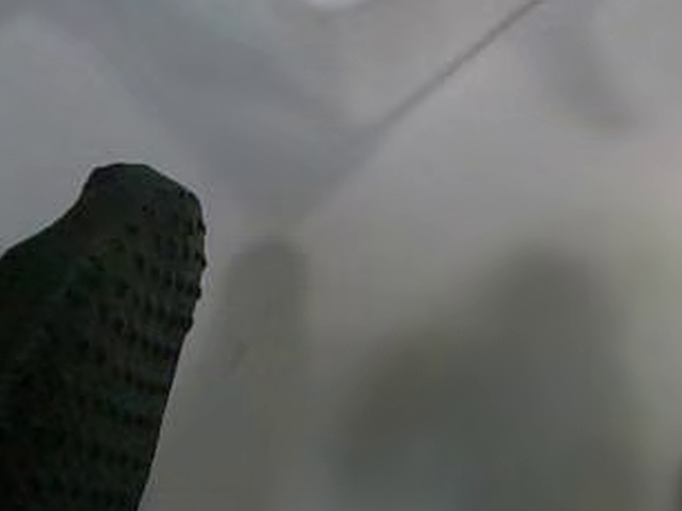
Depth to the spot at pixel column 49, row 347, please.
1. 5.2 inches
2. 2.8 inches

2.

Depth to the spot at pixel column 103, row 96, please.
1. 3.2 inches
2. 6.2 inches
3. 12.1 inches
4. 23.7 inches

2.

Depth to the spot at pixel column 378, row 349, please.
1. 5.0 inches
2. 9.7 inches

1.

